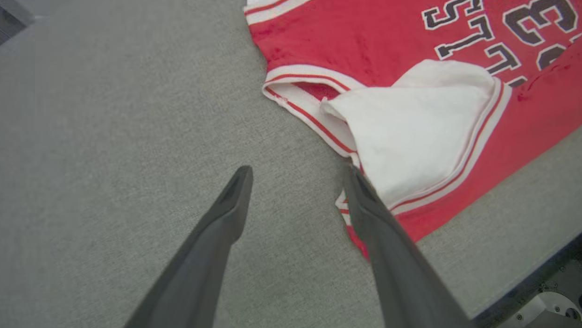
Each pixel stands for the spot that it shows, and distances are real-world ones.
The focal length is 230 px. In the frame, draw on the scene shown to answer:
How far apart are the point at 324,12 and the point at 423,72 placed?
0.340 ft

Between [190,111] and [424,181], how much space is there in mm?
185

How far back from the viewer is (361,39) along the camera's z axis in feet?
0.643

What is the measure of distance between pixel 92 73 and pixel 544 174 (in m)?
0.415

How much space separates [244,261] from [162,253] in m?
0.063

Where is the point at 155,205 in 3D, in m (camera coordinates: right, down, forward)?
(-0.106, 0.033, 0.176)

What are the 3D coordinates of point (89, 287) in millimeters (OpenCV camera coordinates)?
(-153, 94, 166)

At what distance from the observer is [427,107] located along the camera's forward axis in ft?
0.517

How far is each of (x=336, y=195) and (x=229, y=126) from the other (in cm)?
10.2

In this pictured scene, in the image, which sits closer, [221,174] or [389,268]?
[389,268]

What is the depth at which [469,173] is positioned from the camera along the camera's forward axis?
0.513 ft

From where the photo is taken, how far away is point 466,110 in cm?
16.1

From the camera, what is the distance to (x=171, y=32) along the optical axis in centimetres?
21.4

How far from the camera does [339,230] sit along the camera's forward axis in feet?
0.559

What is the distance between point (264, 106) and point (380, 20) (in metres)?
0.132

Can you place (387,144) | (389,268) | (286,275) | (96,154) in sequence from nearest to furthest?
(389,268) < (387,144) < (286,275) < (96,154)

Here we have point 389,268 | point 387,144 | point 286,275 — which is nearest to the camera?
point 389,268

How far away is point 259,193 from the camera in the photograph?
6.88 inches

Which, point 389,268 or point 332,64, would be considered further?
point 332,64

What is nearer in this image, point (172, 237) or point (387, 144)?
point (387, 144)

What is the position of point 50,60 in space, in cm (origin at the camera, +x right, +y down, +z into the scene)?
(-25.8, -11.0, 22.3)

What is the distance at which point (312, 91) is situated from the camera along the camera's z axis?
187mm

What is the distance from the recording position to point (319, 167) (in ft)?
0.581
